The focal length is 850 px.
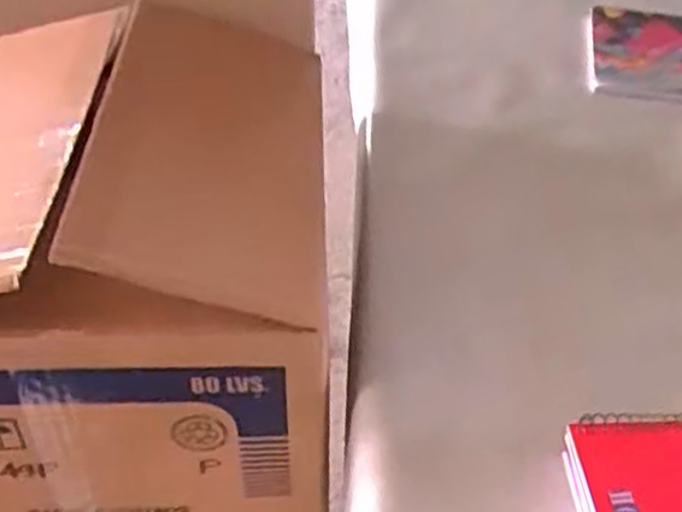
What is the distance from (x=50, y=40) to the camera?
61.1 cm

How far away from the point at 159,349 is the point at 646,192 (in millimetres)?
360

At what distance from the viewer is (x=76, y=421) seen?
18.57 inches

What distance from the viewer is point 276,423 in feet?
1.587

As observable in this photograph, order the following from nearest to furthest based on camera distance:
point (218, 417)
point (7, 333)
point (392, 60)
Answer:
point (7, 333) → point (218, 417) → point (392, 60)

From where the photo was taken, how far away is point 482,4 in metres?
0.810

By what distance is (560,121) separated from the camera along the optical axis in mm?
666

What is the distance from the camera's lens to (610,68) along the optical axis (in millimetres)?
723

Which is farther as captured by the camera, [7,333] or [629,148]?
[629,148]

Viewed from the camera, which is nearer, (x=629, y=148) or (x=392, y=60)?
(x=629, y=148)

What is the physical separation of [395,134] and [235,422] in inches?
10.77

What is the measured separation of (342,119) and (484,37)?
122.6 centimetres

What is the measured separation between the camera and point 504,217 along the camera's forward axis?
0.587 metres

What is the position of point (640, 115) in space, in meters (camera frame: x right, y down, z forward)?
(0.239, -0.112, 0.672)

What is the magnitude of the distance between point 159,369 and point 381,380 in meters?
0.121

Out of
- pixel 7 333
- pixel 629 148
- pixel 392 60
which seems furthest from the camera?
pixel 392 60

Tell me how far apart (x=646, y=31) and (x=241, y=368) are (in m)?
0.523

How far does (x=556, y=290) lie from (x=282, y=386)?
196mm

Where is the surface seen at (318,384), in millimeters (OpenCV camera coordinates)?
(-12, 71, 463)

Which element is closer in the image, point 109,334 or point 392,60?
point 109,334

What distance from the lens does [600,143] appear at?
64.5cm

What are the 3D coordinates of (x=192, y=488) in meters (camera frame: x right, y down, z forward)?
(-0.092, 0.144, 0.519)

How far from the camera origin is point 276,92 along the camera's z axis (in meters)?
0.649
